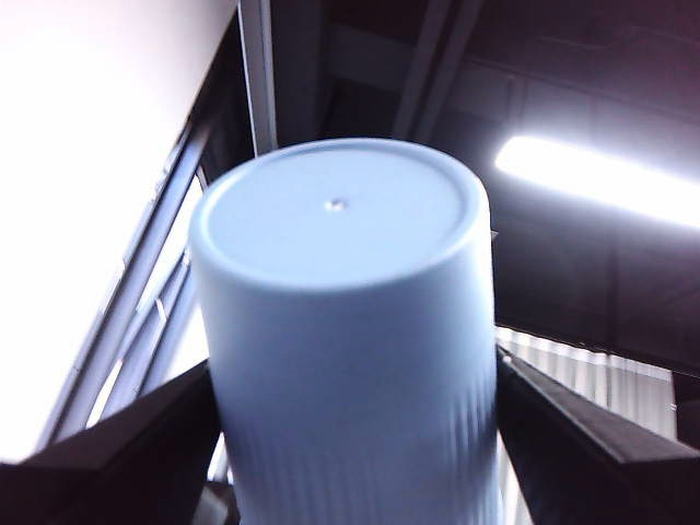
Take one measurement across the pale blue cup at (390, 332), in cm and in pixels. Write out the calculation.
Real size ≈ 5.6 cm
Edge pixels: (208, 338), (493, 329)
Size in pixels = √((493 − 208)² + (338 − 329)²) = 285 px
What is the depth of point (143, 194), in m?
1.700
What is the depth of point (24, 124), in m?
1.090
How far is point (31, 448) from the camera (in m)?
1.331
